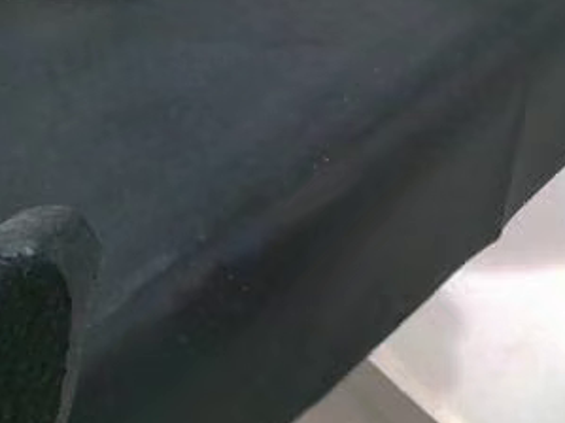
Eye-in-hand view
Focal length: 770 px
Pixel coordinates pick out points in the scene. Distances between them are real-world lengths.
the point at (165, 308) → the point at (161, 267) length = 1.0cm
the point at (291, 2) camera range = 26.3cm
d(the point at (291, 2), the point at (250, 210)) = 9.0cm
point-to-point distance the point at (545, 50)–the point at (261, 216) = 14.7cm
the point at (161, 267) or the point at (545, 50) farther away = the point at (545, 50)
